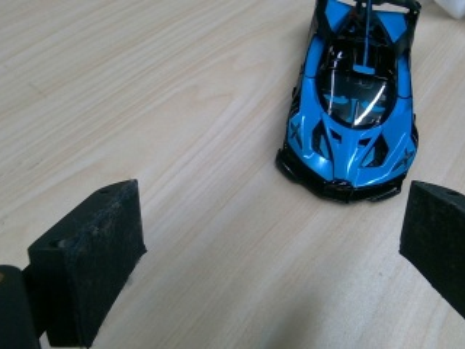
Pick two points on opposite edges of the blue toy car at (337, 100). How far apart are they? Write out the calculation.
Real size ≈ 6.5 cm
Opposite edges: (293, 100), (412, 101)
Size in the image = √((412 − 293)² + (101 − 100)²) = 119 px
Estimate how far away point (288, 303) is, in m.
0.138
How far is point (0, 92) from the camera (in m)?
0.192
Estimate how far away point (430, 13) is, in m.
0.259
